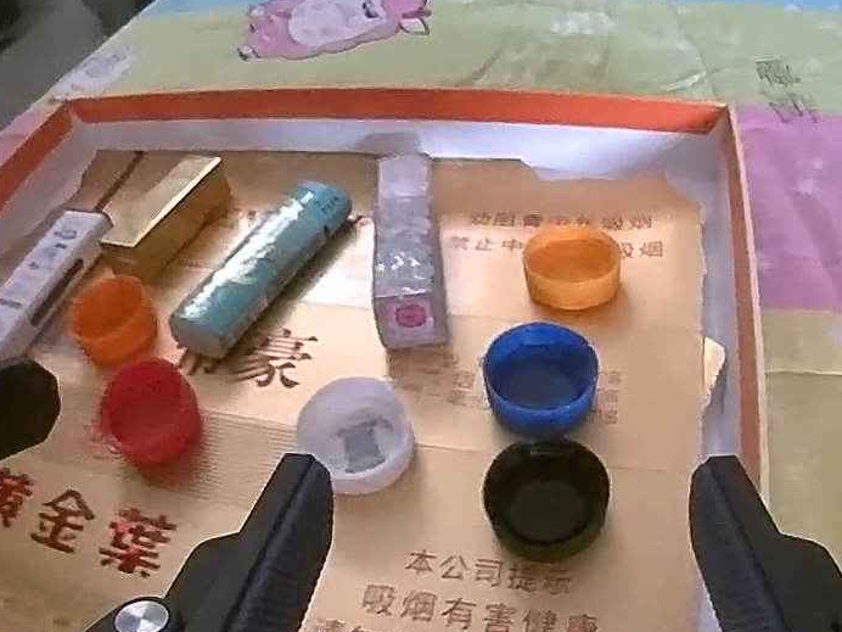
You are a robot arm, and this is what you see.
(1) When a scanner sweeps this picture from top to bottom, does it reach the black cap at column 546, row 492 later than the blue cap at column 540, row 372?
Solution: yes
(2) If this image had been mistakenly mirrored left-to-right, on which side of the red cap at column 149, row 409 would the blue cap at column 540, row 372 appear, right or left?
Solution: left
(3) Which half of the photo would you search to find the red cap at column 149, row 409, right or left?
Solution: left
